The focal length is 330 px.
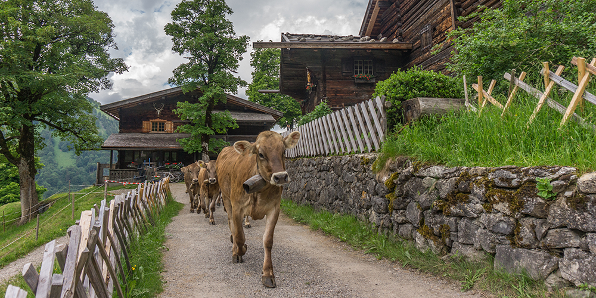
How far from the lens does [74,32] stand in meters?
18.4

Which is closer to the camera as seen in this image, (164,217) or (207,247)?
(207,247)

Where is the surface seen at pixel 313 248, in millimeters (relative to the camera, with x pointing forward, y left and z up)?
(5316, -247, -1626)

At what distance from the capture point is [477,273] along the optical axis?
3.33 metres

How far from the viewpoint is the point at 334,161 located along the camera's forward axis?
748 centimetres

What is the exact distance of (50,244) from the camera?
64.7 inches

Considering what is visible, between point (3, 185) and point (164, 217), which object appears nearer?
point (164, 217)

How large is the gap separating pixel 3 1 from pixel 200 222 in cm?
1689

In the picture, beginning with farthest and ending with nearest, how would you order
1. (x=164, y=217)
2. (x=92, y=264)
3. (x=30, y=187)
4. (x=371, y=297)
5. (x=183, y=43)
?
(x=183, y=43) → (x=30, y=187) → (x=164, y=217) → (x=371, y=297) → (x=92, y=264)

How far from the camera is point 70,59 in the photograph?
17.8m

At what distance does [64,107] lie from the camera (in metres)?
17.7

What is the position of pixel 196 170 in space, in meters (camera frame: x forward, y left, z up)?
(10.39, 3.23, -0.69)

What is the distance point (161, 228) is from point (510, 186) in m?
6.26

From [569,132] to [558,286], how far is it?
66.2 inches

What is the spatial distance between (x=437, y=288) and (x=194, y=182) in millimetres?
8032

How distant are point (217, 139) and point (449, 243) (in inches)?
882

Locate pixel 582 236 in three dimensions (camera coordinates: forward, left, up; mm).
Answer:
(2582, -2251, -690)

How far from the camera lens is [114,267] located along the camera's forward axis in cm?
354

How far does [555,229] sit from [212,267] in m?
3.80

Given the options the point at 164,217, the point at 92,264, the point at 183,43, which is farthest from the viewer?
the point at 183,43

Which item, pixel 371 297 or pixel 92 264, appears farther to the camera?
pixel 371 297

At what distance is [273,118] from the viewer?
24.4 metres

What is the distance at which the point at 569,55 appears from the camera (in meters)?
5.49
